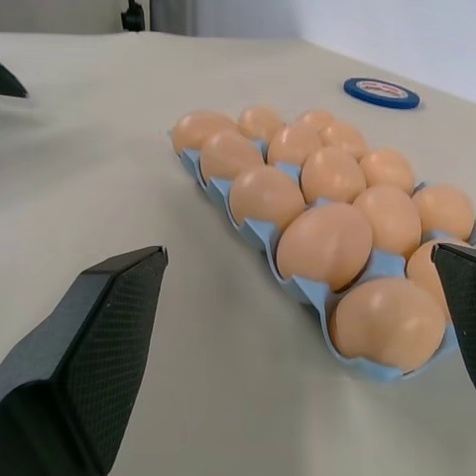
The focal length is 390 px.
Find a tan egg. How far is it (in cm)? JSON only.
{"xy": [323, 247], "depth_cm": 19.0}
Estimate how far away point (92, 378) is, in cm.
6.2
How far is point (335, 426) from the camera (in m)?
0.150
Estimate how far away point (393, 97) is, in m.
0.572
